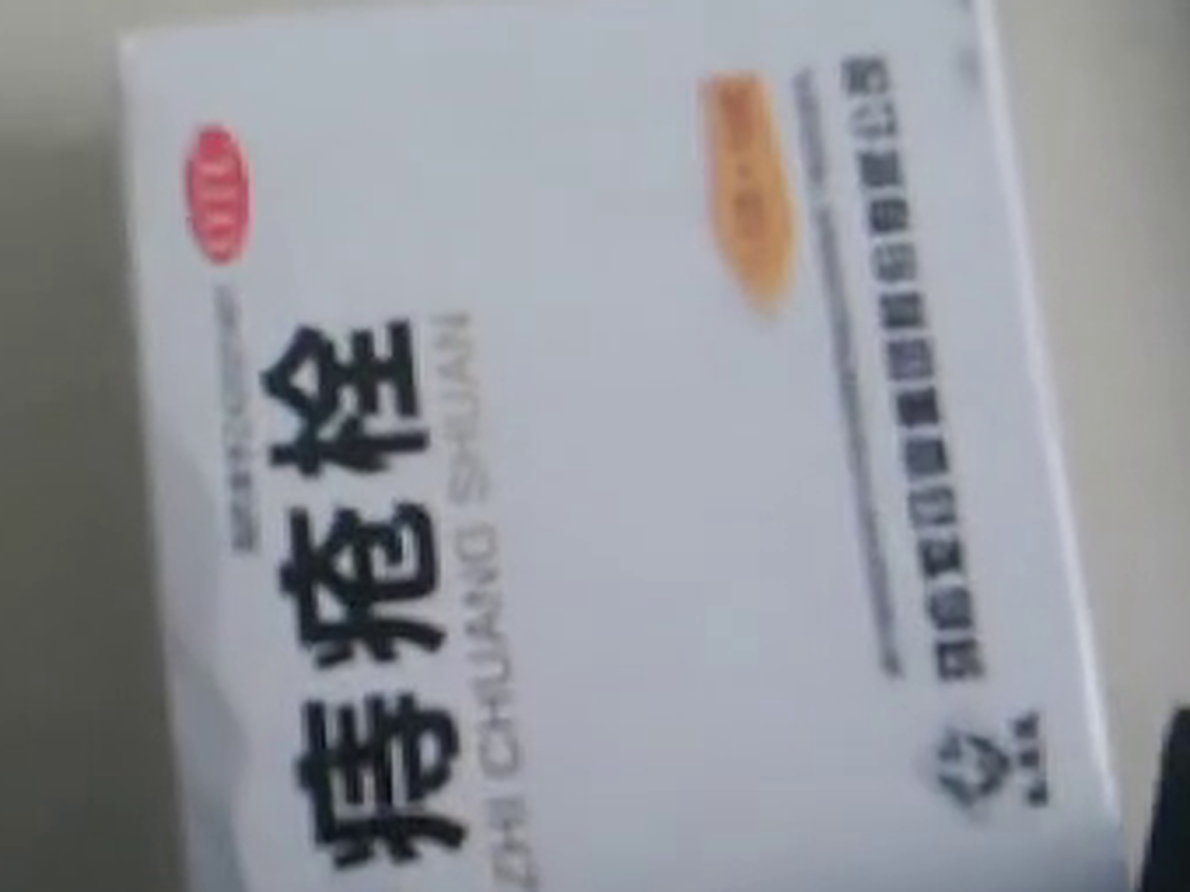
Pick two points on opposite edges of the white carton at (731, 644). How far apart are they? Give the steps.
Physical size ≈ 5.1 cm
Edge pixels: (173, 693), (1086, 614)
Apparent size = √((1086 − 173)² + (693 − 614)²) = 916 px
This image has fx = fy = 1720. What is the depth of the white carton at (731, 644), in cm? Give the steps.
Depth = focal length × physical size / apparent size = 1720 × 5.1 / 916 = 9.6 cm
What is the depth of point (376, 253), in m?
0.10
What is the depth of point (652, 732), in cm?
9.6
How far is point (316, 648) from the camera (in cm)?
9.7
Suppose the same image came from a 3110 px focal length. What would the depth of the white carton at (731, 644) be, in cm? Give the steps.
Depth = focal length × physical size / apparent size = 3110 × 5.1 / 916 = 17.3 cm
